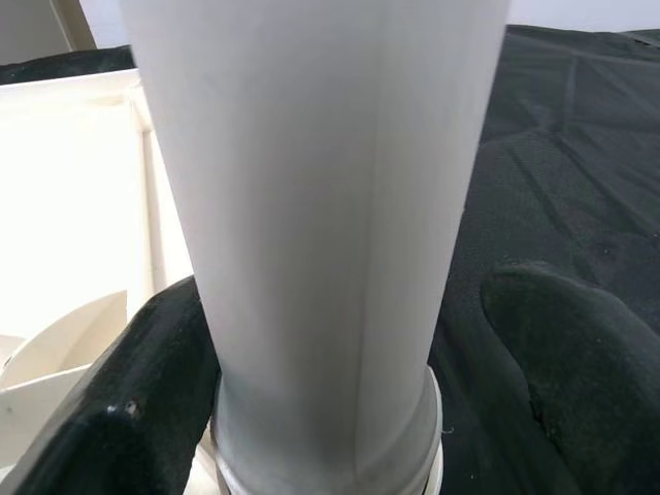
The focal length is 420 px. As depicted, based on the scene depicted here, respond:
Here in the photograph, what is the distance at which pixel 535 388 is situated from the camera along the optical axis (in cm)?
7.6

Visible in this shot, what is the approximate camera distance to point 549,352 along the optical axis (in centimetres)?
7.3

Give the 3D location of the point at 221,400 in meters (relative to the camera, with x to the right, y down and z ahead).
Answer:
(-0.019, 0.028, 0.073)

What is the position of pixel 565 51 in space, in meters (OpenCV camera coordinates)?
(0.241, -0.196, 0.425)

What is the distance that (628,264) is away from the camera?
0.630 feet

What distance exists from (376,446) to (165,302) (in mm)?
43

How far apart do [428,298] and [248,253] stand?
27mm

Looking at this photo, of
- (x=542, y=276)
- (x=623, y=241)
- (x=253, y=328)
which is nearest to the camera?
(x=253, y=328)

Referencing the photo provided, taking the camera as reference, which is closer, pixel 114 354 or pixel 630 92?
pixel 114 354

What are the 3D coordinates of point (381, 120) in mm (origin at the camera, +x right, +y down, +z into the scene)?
(6, -14, 46)

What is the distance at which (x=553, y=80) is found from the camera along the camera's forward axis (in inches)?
14.47

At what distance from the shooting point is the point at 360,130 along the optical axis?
4.6cm

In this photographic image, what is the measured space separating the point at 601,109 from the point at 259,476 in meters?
0.365

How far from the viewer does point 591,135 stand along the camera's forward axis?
11.49 inches

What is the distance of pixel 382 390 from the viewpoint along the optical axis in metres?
0.063

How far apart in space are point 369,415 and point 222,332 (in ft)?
0.084

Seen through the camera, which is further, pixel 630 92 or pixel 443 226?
pixel 630 92

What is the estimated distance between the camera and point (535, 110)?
1.072 feet

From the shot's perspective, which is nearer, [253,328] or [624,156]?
[253,328]

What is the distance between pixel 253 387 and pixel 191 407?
0.49 inches

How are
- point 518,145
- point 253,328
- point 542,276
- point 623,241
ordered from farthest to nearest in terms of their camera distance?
point 518,145 → point 623,241 → point 542,276 → point 253,328

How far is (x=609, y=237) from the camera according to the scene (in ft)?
0.683

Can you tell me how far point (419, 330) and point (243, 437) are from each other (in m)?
0.035
